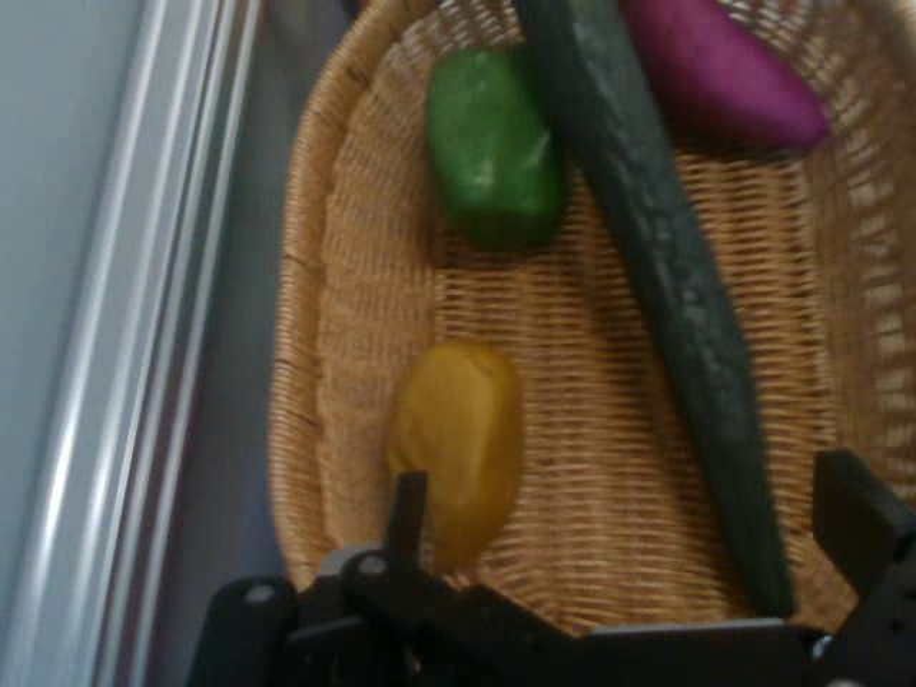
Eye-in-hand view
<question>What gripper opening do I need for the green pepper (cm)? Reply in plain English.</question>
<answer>It measures about 5.2 cm.</answer>
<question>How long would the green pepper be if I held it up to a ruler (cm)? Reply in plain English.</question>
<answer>Approximately 9.0 cm.</answer>
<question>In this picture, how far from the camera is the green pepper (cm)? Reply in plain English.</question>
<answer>Approximately 36.7 cm.</answer>
